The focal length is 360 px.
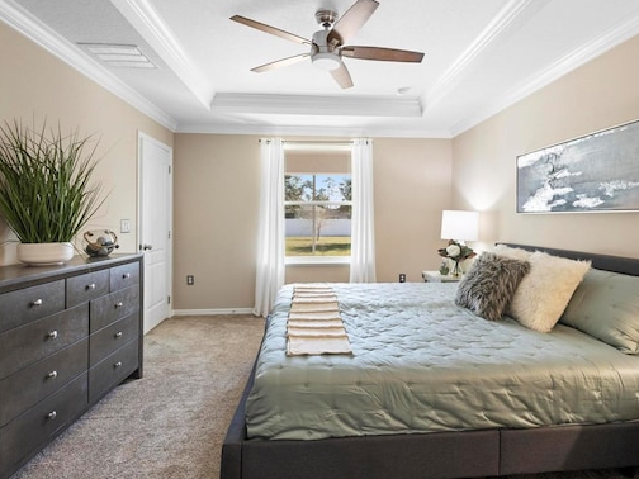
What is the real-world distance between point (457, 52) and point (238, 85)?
2147 millimetres

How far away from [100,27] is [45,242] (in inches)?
54.7

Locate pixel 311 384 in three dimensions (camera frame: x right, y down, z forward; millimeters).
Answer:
(-29, 595, 1479)

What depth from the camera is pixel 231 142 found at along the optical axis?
4.68 meters

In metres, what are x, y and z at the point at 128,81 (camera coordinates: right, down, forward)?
(-1.69, -1.41, 3.28)

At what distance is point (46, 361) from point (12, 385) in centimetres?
21

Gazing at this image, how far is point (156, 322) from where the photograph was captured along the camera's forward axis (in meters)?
4.29

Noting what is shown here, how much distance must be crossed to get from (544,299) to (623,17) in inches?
68.4

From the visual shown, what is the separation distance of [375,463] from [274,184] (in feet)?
11.9

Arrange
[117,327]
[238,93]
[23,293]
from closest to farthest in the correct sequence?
[23,293] → [117,327] → [238,93]

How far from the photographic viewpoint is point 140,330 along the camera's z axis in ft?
9.67

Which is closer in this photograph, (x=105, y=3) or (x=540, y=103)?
(x=105, y=3)

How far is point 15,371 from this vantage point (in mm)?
1740

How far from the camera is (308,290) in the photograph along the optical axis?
3.01m

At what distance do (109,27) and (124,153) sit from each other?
1.41 metres

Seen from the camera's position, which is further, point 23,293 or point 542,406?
point 23,293

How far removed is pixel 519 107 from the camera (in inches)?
124

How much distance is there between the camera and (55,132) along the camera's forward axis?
103 inches

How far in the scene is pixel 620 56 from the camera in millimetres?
2106

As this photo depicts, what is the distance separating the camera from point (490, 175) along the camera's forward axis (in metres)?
3.72

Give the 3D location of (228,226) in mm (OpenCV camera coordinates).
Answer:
(-1161, -175, 4730)

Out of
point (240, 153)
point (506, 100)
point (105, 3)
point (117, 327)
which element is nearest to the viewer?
point (105, 3)

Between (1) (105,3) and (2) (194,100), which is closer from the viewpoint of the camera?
(1) (105,3)
